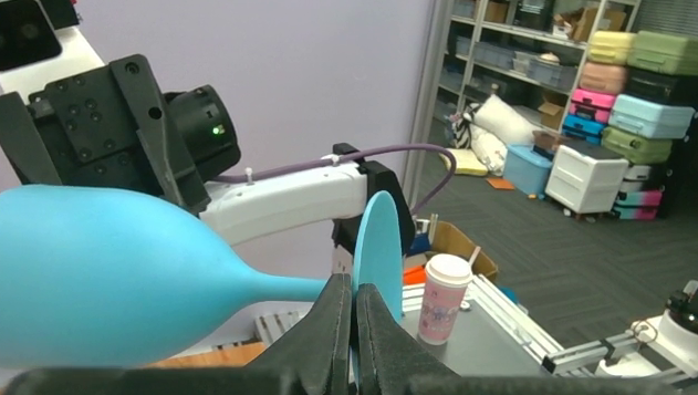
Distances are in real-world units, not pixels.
<question>Tell me how far it is between the spot at (691,257) and the spot at (427,280). Tell me briefly.</question>
<answer>Just about 325.0 cm.</answer>
<question>Guess how far the spot at (147,270) is from the lens. Tell me briefly.</question>
<answer>17.6 cm from the camera.</answer>
<question>Please report the distance between the lens and the spot at (102,107). Tell me briefly.</question>
<answer>Roughly 29.7 cm.</answer>
<question>The spot at (468,35) or the spot at (571,115): which one is nearer the camera? Tell me briefly.</question>
<answer>The spot at (571,115) is the nearer one.</answer>
<question>whether the spot at (427,280) is farther from the viewer than the spot at (691,257)</question>
<answer>no</answer>
<question>Depth reading at the spot at (289,248)? Tell me briefly.</question>
<answer>Somewhere near 92.5 cm.</answer>
<question>Checking: how far is the spot at (102,107) from the spot at (571,115)? Tell me briefly.</question>
<answer>The distance is about 433.4 cm.</answer>
<question>How far is the spot at (289,248) from the spot at (468,35)? Tell me briefly.</question>
<answer>That's roughly 485.7 cm.</answer>
